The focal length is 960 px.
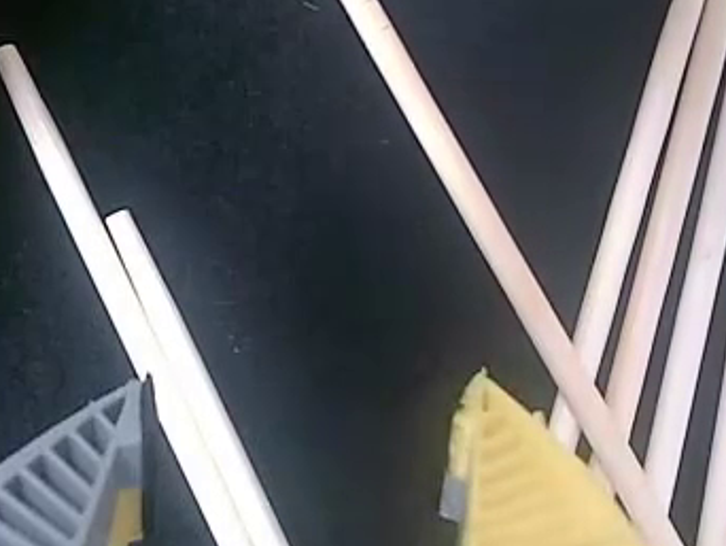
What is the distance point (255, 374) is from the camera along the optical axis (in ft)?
0.565

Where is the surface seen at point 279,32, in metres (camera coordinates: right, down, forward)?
(-0.015, -0.044, 0.175)

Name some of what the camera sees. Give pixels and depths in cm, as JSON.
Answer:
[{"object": "bench", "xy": [213, 28], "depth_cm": 17.4}]

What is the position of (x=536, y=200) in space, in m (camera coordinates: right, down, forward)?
(0.031, -0.013, 0.178)

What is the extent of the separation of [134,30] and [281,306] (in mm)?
57

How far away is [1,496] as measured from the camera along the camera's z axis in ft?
0.329

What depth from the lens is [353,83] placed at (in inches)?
6.93

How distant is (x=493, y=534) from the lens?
0.339 ft

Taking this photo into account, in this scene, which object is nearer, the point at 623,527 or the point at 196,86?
the point at 623,527

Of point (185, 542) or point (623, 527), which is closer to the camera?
point (623, 527)

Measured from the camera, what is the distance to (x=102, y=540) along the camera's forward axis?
10.2 centimetres

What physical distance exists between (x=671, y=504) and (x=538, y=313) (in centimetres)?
4.1

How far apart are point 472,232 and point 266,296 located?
3.8 centimetres

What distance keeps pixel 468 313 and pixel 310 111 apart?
0.046 meters

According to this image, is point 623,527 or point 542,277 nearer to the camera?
point 623,527

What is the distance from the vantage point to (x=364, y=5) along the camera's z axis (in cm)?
17.4

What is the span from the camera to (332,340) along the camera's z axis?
0.570 feet

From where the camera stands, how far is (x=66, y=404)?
6.65 inches
